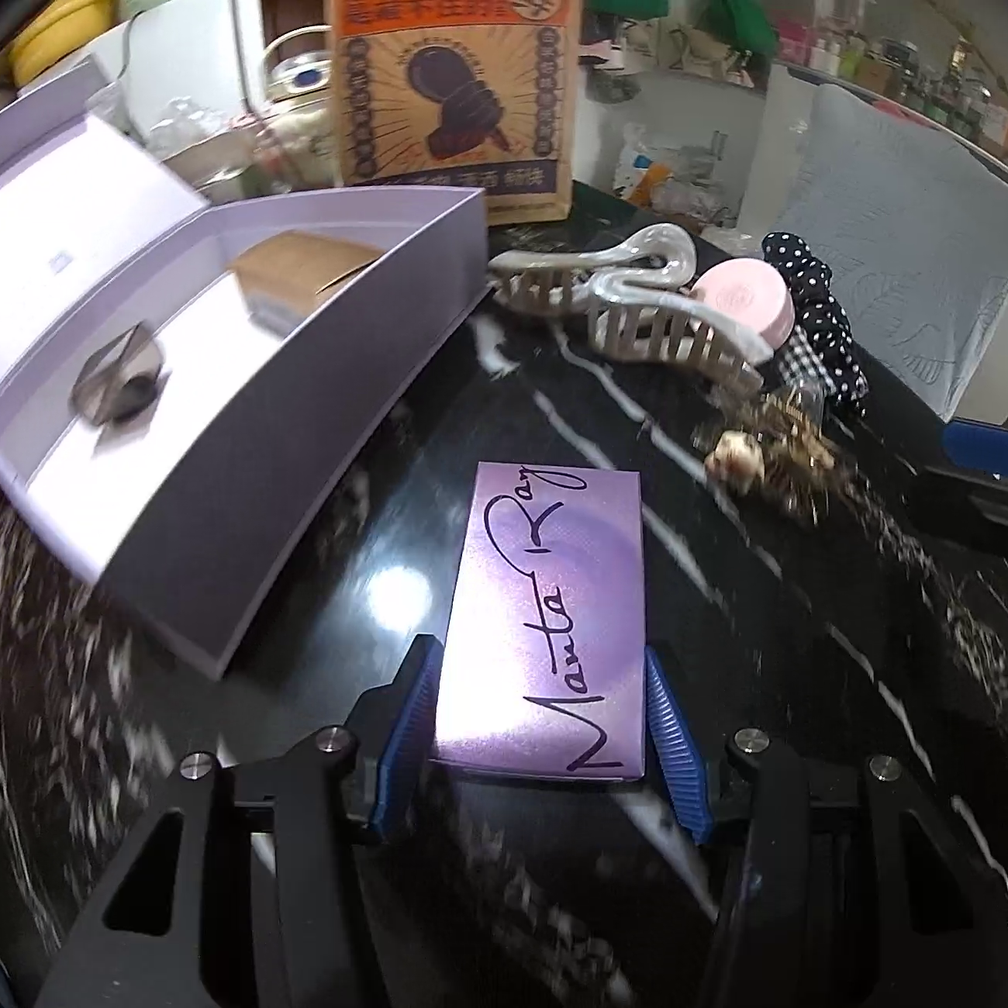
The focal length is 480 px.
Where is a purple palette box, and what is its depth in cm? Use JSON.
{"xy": [540, 680], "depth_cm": 10.6}
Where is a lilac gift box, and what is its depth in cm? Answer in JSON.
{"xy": [209, 502], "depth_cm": 10.3}
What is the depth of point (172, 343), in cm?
21.3
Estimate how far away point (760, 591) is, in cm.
14.0
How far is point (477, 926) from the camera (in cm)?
8.7
